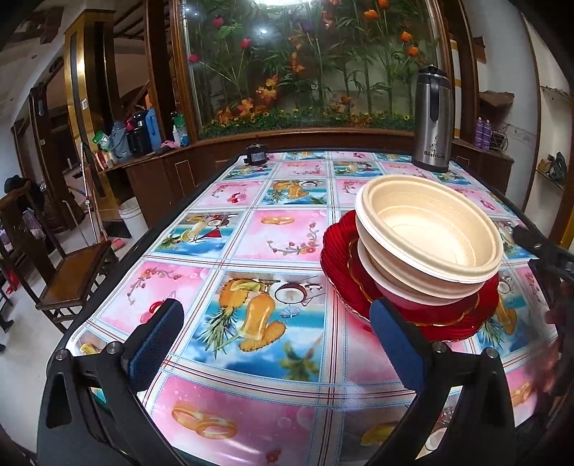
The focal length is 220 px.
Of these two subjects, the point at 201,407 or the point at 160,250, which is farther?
the point at 160,250

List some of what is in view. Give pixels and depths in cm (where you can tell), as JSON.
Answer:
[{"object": "small black box", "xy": [255, 153], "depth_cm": 62.2}, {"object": "wooden chair", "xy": [68, 269]}, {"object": "steel thermos jug", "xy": [432, 121], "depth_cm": 43.1}]

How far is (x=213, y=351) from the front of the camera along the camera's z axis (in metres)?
0.177

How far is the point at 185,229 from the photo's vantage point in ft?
1.217

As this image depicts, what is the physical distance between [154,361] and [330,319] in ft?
0.544

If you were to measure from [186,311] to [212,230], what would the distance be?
16.6cm

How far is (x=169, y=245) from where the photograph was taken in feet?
1.099

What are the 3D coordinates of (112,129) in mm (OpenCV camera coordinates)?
(-1502, -968, 1436)

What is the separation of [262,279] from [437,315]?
0.190 m

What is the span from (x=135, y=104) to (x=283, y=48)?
138.6 centimetres

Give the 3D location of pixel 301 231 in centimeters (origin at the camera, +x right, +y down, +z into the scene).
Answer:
(3.8, -0.5, 32.5)

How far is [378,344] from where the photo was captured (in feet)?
0.538

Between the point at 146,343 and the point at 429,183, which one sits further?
the point at 429,183

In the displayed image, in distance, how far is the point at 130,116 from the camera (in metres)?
1.489

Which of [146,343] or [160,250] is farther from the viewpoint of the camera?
[160,250]

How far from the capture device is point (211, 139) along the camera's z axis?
1363 millimetres

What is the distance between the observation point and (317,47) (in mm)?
976

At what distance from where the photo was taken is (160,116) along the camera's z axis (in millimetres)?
1291
